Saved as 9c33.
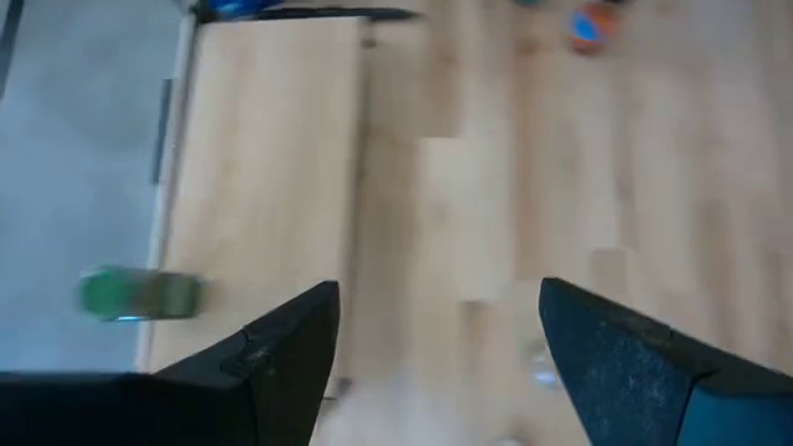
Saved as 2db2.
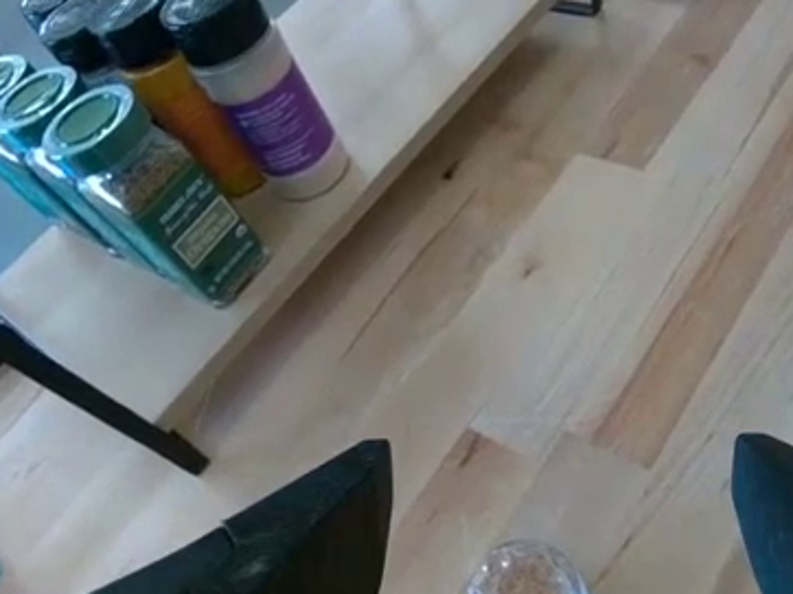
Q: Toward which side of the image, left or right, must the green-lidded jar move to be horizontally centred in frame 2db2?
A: right
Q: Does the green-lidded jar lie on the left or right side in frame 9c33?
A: left
